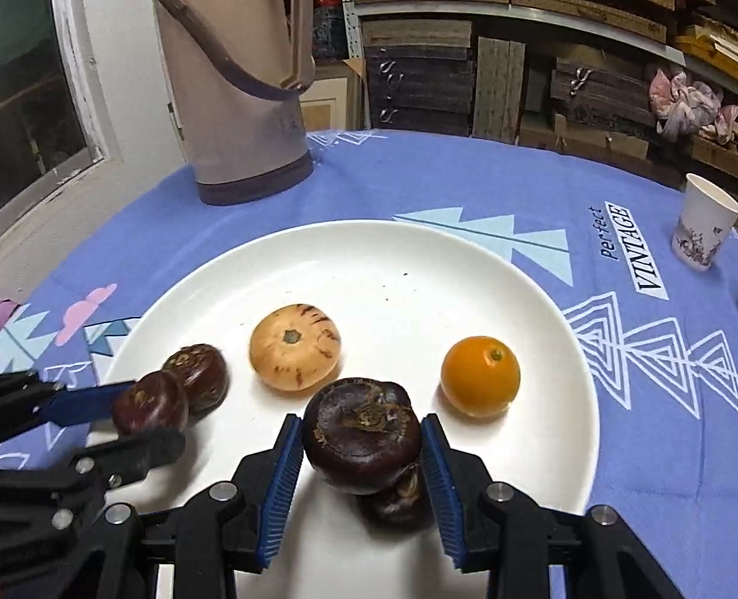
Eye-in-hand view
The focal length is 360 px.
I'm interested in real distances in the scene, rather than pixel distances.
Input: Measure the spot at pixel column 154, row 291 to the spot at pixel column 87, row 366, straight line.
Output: Best guess: 92 millimetres.
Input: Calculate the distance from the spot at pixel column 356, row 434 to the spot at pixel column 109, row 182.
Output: It comes to 1427 millimetres.
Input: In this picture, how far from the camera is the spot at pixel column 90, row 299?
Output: 287 millimetres from the camera.
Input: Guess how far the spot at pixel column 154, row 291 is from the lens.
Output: 281 millimetres or so.
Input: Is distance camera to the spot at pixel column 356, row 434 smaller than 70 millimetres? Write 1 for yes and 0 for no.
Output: 0
